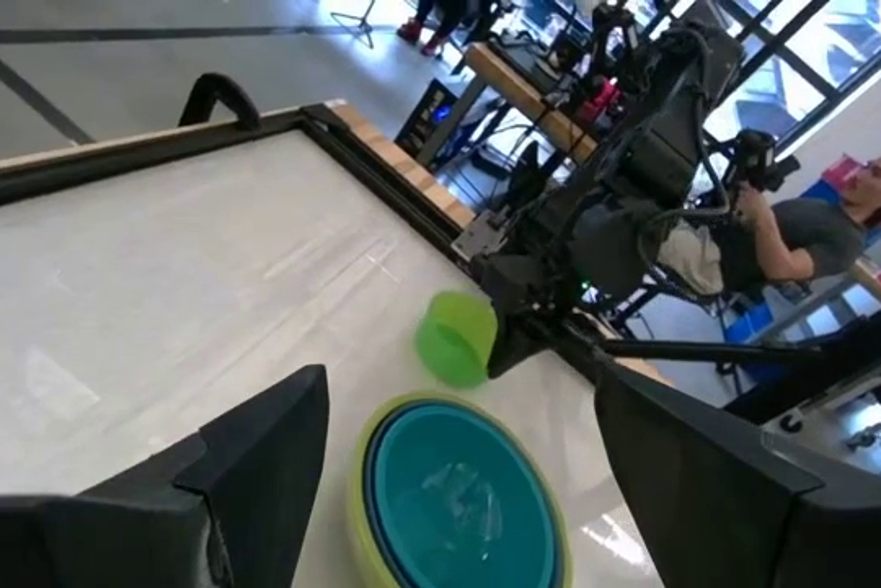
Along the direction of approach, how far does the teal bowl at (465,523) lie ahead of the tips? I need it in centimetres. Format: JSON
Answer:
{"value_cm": 22.0}
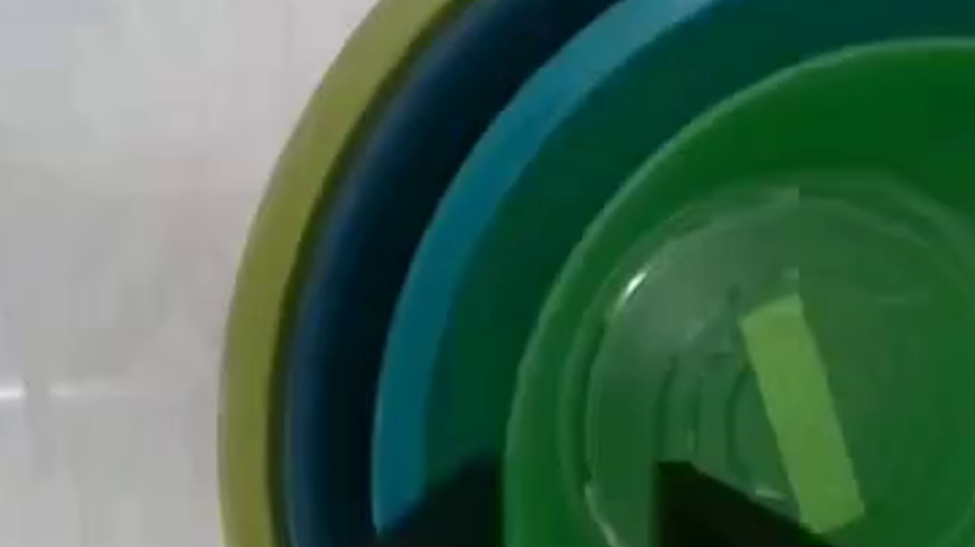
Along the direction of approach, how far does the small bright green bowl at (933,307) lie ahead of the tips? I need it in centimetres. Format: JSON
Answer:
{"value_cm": 4.5}
